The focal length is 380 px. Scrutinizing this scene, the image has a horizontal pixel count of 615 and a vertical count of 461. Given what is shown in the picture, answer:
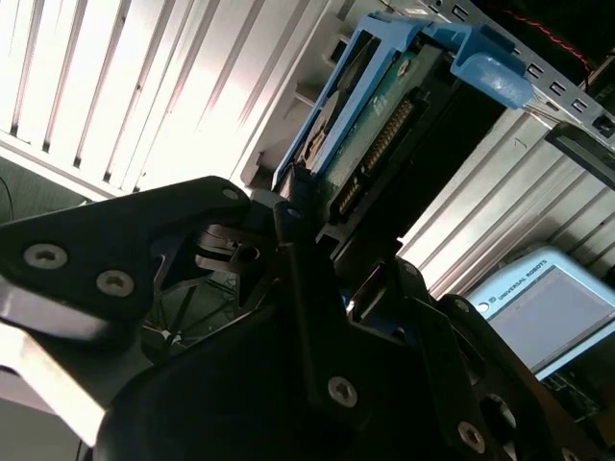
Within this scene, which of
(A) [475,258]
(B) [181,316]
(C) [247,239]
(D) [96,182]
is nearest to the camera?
(C) [247,239]

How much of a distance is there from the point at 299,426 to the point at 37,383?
0.150 feet

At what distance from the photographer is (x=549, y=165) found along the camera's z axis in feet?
1.545

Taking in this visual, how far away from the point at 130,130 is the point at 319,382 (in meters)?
0.484

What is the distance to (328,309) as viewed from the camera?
0.267 feet

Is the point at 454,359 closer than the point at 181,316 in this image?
Yes

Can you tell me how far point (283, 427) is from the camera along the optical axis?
0.062m

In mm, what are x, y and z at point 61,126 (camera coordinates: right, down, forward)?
(-303, -127, 468)

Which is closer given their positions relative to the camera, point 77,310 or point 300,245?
point 77,310

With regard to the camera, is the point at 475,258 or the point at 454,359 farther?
the point at 475,258

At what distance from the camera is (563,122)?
1.030 feet

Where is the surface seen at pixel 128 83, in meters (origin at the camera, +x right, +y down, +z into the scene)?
(-0.206, -0.170, 0.440)

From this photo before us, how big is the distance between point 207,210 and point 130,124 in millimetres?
430

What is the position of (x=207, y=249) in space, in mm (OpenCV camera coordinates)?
(-28, 6, 109)

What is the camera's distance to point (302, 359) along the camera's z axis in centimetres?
6.8

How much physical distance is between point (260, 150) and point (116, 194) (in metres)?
0.211

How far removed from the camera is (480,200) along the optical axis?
49.9cm

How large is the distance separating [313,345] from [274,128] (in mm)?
411

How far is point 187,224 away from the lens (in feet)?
0.306

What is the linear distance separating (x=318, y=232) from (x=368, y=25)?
112mm

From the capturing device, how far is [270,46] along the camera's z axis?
0.414 metres

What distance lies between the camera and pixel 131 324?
66 mm

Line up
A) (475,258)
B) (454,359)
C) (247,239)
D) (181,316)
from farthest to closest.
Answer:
(181,316) > (475,258) > (247,239) > (454,359)
